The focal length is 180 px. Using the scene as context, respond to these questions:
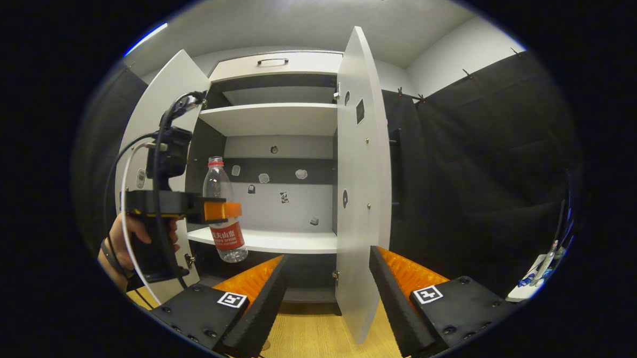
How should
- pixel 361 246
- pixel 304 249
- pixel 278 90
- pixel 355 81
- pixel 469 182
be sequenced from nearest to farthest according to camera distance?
pixel 361 246 → pixel 355 81 → pixel 304 249 → pixel 278 90 → pixel 469 182

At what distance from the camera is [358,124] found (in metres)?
0.266

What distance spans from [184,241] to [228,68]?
27.52 inches

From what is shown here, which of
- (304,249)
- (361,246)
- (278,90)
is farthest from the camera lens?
(278,90)

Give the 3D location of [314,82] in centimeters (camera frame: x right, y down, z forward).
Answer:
(-1.9, -39.9, 53.6)

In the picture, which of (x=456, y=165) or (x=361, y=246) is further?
(x=456, y=165)

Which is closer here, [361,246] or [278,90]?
[361,246]

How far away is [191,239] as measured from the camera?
39.9 cm

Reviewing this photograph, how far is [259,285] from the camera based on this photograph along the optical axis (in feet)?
0.287

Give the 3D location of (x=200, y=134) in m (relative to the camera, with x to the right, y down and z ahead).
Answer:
(-0.419, -0.177, 0.490)

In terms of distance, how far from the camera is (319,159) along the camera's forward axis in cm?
76.3

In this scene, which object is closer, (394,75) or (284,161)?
(284,161)

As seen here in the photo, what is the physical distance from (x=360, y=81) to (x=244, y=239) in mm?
546

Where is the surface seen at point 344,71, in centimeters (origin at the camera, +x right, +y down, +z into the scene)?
(6.6, -32.4, 36.9)

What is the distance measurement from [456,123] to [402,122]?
1.354ft

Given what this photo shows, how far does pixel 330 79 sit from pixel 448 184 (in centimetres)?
97.1

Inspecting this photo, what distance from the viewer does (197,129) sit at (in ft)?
1.501

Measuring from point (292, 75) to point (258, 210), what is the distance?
63.0cm

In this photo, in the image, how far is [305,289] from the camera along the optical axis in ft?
1.582

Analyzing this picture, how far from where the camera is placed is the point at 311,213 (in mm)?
737

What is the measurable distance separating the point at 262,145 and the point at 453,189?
1133mm

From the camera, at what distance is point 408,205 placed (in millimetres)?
984

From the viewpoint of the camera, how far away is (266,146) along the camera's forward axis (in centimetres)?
75.0
